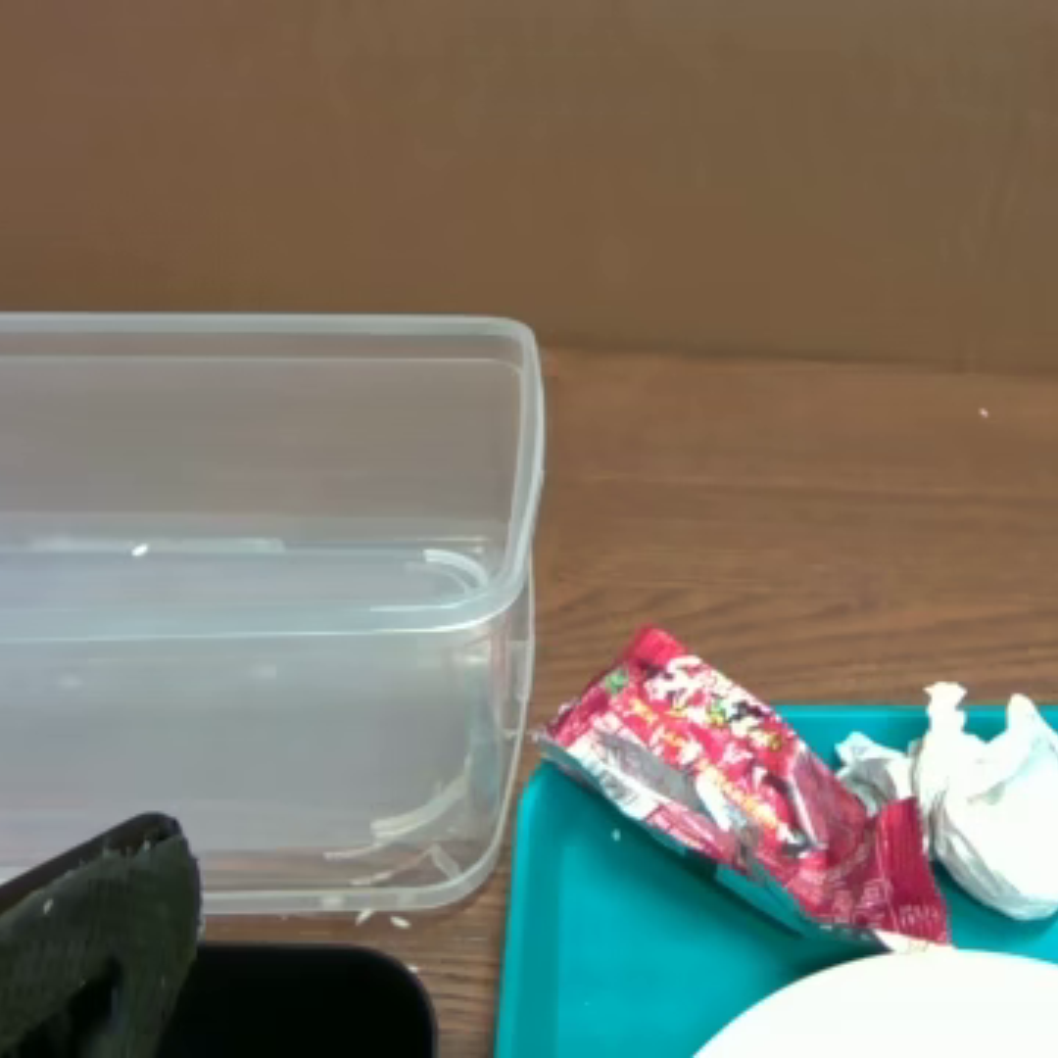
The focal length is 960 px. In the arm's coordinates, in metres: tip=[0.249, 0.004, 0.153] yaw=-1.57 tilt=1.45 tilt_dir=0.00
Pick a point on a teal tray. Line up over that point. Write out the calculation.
Teal tray: pixel (642, 956)
Spot straight below the gripper: below the image
Error right in the image ~ 0.006 m
Error up in the image ~ 0.094 m
Image right, in the arm's axes = (cos(yaw), sin(yaw)) = (cos(-1.57), sin(-1.57)) = (0.001, -1.000)
Image up, in the arm's axes = (-sin(yaw), cos(yaw)) = (1.000, 0.001)
Move = error right * image right + error up * image up = 0.006 * (0.001, -1.000) + 0.094 * (1.000, 0.001) = (0.094, -0.006) m
Target = tip + move = (0.249, 0.004) + (0.094, -0.006) = (0.343, -0.002) m
Distance to move = sqrt(0.094**2 + (-0.006)**2) = 0.094 m
Lined up before moving (within 0.02 m)? 0.094 >= 0.02, so no
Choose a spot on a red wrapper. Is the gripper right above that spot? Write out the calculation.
Red wrapper: pixel (668, 736)
Spot straight below the gripper: below the image
Error right in the image ~ 0.012 m
Error up in the image ~ 0.153 m
Image right, in the arm's axes = (cos(yaw), sin(yaw)) = (cos(-1.57), sin(-1.57)) = (0.001, -1.000)
Image up, in the arm's axes = (-sin(yaw), cos(yaw)) = (1.000, 0.001)
Move = error right * image right + error up * image up = 0.012 * (0.001, -1.000) + 0.153 * (1.000, 0.001) = (0.153, -0.012) m
Target = tip + move = (0.249, 0.004) + (0.153, -0.012) = (0.402, -0.008) m
Distance to move = sqrt(0.153**2 + (-0.012)**2) = 0.153 m
Lined up (within 0.02 m)? 0.153 >= 0.02, so no
